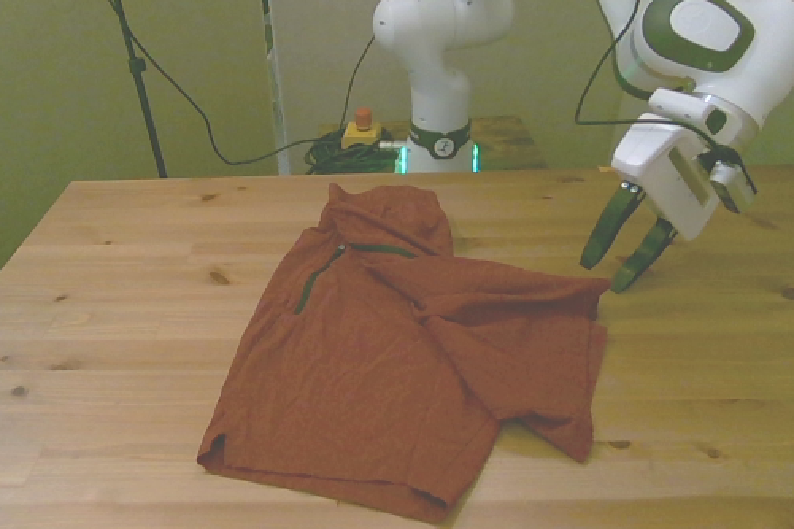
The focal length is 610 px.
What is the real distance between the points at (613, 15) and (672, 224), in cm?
27.9
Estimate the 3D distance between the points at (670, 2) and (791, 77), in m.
0.144
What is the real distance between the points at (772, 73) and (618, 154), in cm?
17.9
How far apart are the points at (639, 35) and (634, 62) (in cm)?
4.9
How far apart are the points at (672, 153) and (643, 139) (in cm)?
4.1
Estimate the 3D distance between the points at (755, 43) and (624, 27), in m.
0.168
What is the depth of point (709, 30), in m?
0.635
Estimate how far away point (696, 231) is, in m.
0.727
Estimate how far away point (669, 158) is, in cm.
63.2
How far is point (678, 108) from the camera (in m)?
0.622
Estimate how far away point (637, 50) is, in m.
0.693
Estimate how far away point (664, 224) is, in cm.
71.5
